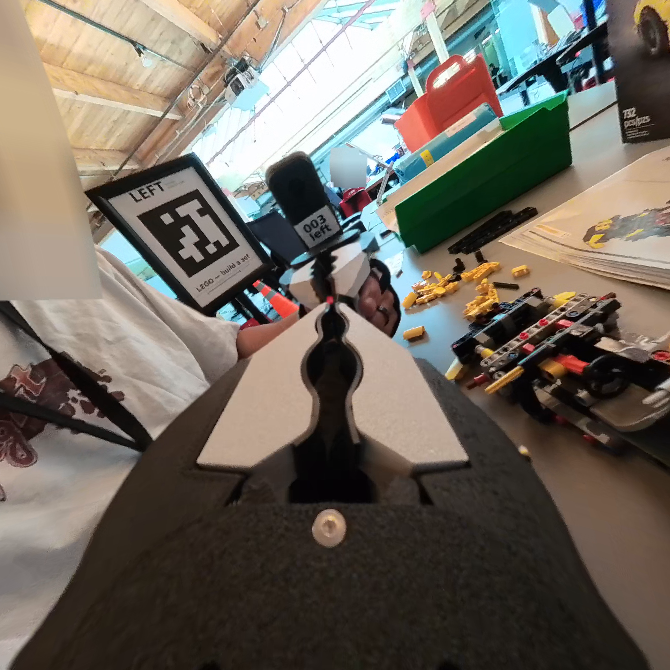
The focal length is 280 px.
The z-distance from the camera to the car chassis near (x=565, y=366) is 15.6 cm.
The z-distance from the camera to the spot at (x=561, y=216) is 34.0 cm.
The z-distance from the camera to the spot at (x=220, y=586) is 4.3 cm.
The z-distance from the camera to the spot at (x=569, y=498) is 13.8 cm.
